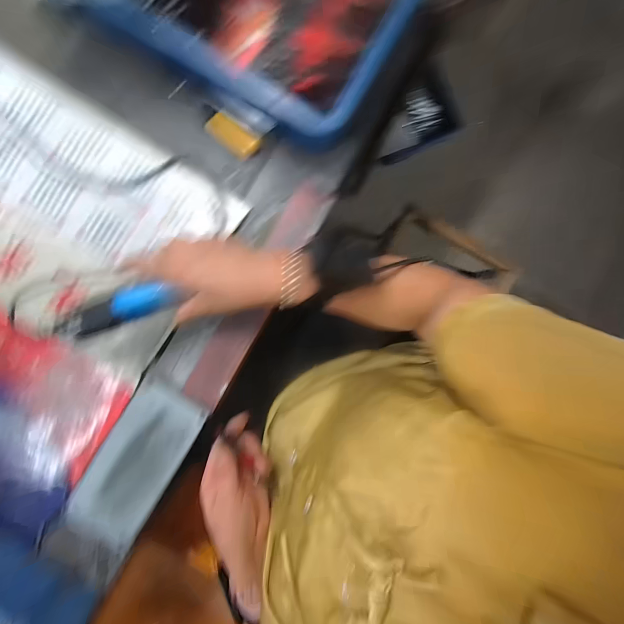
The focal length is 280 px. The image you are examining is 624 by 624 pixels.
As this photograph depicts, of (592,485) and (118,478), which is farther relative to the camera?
(118,478)

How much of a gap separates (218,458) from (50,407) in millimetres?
236

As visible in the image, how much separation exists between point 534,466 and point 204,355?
1.107 ft

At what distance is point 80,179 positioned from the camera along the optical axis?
363mm

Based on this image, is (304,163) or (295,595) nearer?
(295,595)

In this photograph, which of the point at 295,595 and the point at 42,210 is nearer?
the point at 295,595

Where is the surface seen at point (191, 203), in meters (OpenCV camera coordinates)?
(-0.156, -0.141, 0.368)

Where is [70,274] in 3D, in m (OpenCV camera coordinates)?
(-0.309, -0.048, 0.362)

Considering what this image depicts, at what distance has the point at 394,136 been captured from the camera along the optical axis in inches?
37.83

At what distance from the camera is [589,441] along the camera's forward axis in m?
0.14

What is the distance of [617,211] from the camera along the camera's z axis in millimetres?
1385

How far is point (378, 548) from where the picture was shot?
186 mm

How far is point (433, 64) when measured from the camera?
902 millimetres

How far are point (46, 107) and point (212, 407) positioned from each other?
44.1cm

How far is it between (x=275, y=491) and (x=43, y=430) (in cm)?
30.2

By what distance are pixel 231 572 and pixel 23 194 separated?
0.51 meters

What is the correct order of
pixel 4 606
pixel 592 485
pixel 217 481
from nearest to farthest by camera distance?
pixel 592 485 → pixel 217 481 → pixel 4 606

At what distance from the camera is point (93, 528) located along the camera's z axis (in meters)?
0.36

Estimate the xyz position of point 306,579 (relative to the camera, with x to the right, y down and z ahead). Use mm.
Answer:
(-5, 217, 230)

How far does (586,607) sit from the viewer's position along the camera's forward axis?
0.12m

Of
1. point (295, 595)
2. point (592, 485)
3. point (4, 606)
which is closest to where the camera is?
point (592, 485)

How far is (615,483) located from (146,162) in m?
0.51

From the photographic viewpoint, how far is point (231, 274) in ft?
0.88
